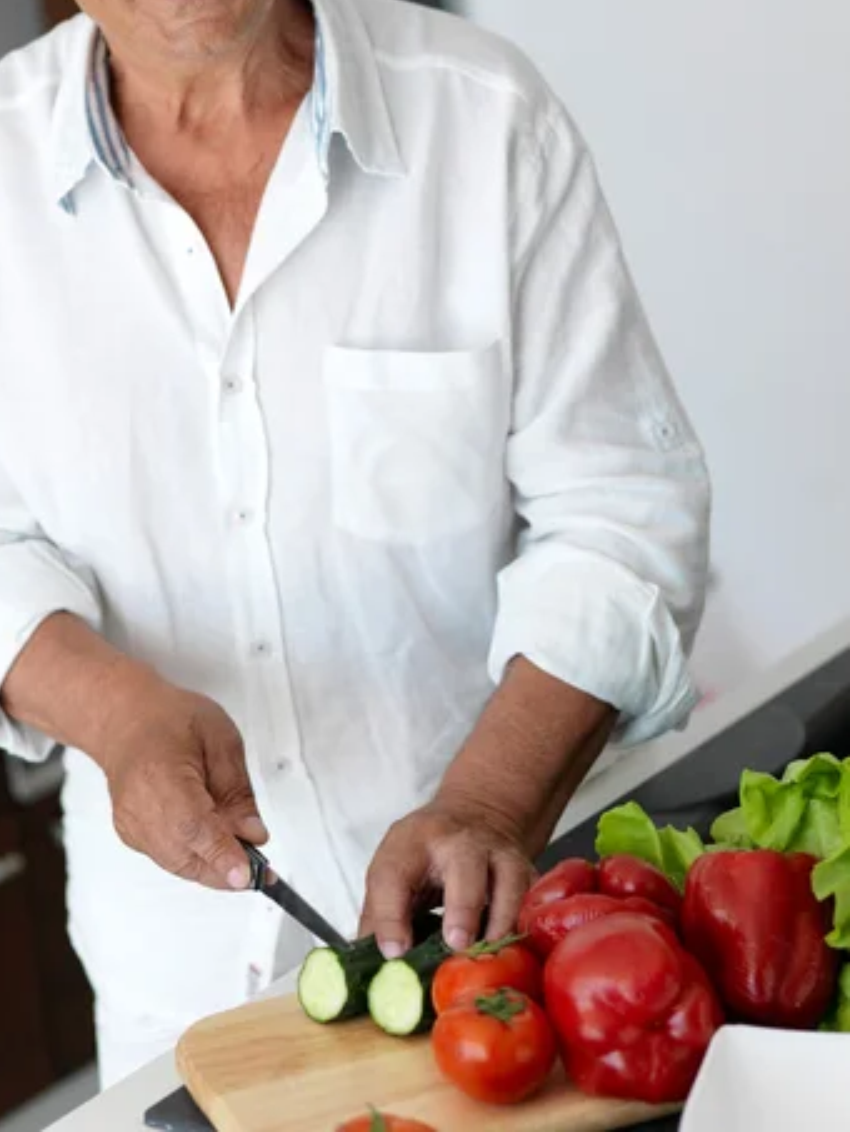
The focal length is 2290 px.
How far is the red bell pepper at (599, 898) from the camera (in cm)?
110.8
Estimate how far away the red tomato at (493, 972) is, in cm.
106.5
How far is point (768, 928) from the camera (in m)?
1.05
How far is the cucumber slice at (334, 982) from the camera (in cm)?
112.8
